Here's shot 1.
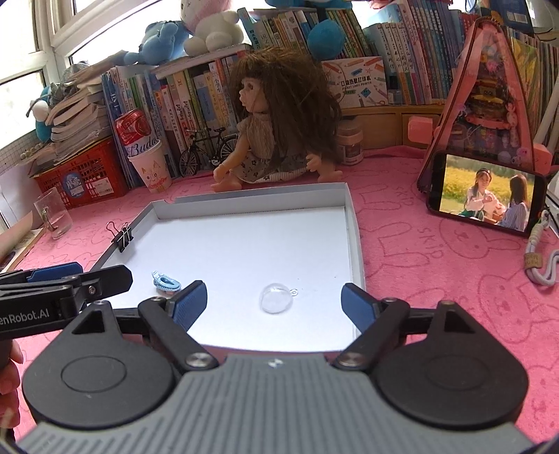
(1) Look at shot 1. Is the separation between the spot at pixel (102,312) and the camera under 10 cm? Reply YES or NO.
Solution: YES
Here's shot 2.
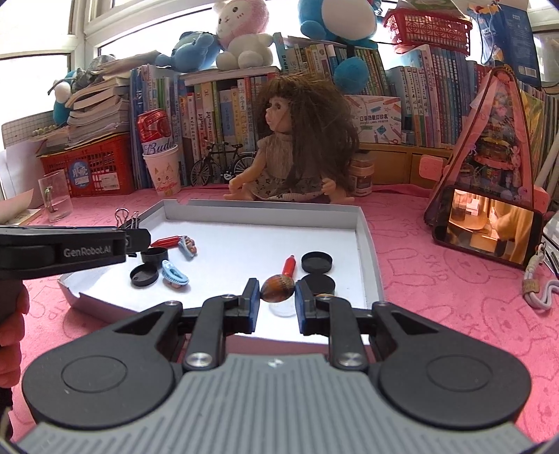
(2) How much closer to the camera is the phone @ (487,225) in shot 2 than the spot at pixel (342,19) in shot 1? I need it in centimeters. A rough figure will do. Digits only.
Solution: 13
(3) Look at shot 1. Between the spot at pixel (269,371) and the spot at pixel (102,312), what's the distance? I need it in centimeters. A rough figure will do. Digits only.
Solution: 6
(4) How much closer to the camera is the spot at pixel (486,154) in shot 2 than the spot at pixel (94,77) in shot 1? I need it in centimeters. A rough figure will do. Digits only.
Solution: 18
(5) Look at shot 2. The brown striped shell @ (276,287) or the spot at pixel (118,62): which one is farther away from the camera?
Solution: spot at pixel (118,62)
